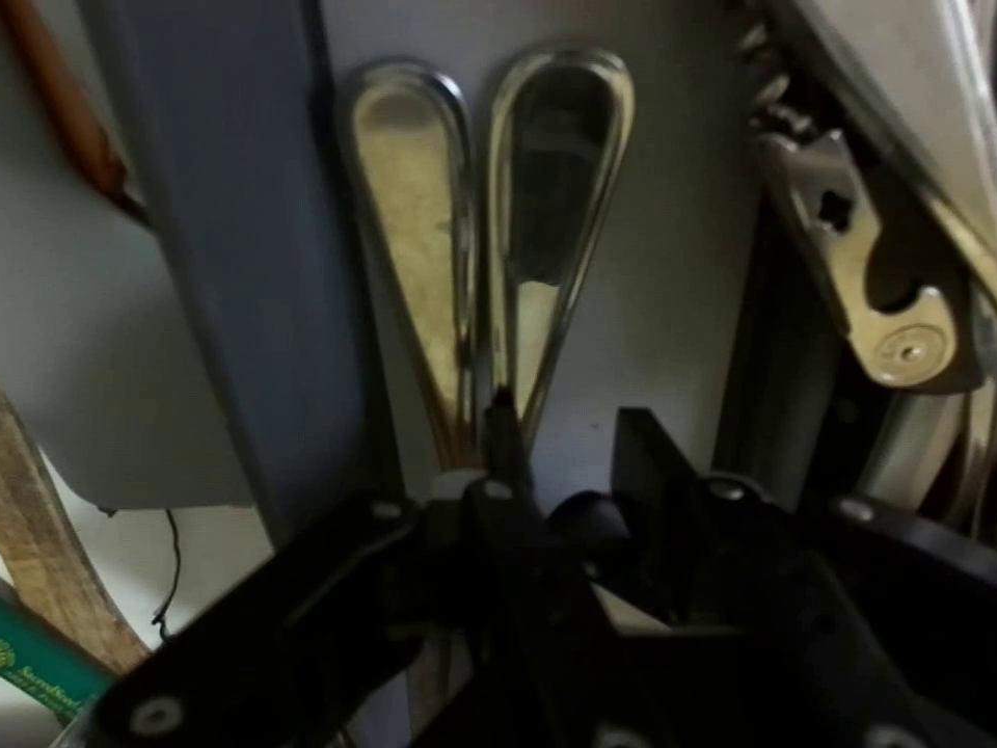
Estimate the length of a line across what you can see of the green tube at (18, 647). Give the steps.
Actual size: about 2.1 cm
Endpoints: (0, 675), (37, 620)
Apparent size = sqrt((37 - 0)^2 + (675 - 620)^2) = 66 px
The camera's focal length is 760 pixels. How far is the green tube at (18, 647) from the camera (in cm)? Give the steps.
Distance = focal length * actual size / apparent size = 760 * 2.1 / 66 = 24.2 cm
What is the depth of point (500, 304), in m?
0.156
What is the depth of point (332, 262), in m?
0.152
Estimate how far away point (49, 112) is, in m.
0.136
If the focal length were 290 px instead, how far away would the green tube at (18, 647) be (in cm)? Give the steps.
Distance = focal length * actual size / apparent size = 290 * 2.1 / 66 = 9.2 cm
